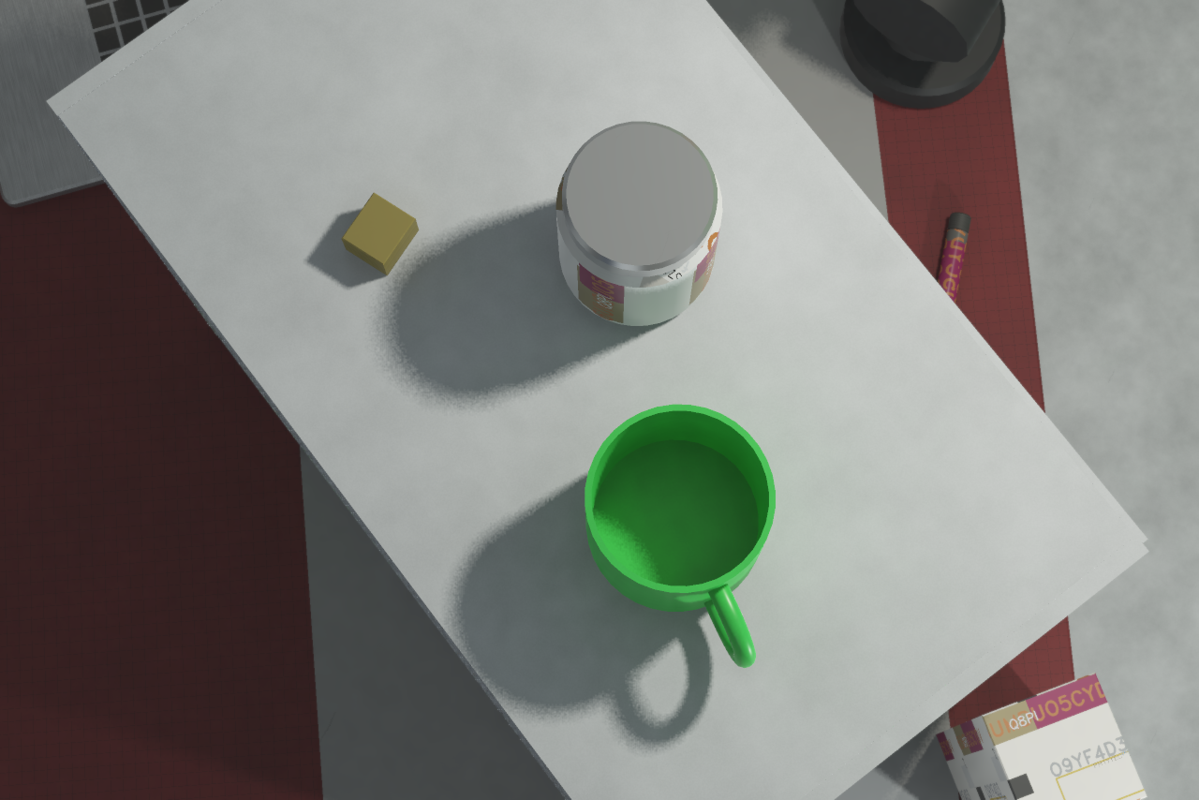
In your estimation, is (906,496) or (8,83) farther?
(8,83)

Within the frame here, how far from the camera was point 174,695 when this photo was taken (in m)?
1.57

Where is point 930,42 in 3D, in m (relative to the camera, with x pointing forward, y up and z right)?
(1.536, 0.241, 0.223)

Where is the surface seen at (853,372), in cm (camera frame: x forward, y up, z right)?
(111.4, 1.4, 12.4)

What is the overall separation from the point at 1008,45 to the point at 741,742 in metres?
1.38

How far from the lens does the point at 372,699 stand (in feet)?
5.13

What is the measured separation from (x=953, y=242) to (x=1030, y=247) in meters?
0.67

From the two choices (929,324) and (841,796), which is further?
(841,796)

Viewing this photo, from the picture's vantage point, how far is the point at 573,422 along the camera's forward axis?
3.640 feet

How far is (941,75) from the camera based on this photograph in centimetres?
161.8

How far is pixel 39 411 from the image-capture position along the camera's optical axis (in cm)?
160.7

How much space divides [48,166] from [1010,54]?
1067 mm

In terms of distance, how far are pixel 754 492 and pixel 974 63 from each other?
63.1 cm

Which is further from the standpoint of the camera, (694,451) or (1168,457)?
(1168,457)

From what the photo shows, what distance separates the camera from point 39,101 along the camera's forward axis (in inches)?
64.57

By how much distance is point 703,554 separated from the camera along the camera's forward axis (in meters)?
1.09

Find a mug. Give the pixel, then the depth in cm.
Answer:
(681, 514), 109.6 cm

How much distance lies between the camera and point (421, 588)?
1.09m
